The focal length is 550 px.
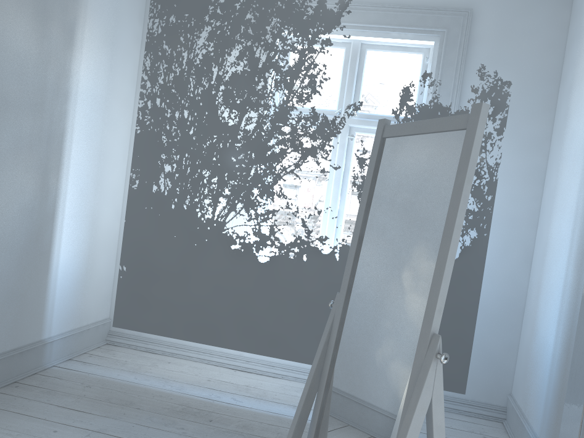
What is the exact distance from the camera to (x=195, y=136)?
10.8 feet

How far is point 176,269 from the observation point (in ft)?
10.9

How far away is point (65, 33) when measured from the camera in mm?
3112

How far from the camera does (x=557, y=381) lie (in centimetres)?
255

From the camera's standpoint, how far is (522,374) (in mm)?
3220

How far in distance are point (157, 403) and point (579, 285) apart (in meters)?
2.21

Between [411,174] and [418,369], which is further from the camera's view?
[411,174]

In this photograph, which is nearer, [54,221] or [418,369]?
[418,369]

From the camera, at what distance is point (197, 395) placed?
3154 mm

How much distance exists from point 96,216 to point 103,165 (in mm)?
349

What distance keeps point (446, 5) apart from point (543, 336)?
210 cm

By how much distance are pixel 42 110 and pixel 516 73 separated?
2807 millimetres

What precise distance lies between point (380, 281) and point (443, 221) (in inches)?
12.0

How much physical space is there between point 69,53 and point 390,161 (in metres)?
2.28

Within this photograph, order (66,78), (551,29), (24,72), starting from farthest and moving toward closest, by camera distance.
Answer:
(551,29)
(66,78)
(24,72)

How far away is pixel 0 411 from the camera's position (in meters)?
2.61

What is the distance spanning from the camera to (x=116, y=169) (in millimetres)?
3833

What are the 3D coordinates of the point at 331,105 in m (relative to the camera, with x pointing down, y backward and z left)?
(-0.78, -3.78, -0.27)

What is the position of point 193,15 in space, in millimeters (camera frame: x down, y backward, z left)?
(-1216, -3297, 585)

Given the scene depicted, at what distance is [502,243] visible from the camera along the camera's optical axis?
3.43 meters

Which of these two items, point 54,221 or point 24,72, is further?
point 54,221

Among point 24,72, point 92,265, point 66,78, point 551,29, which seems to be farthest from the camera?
point 92,265

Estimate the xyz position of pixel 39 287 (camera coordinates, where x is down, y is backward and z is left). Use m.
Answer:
(0.40, -3.17, 1.47)
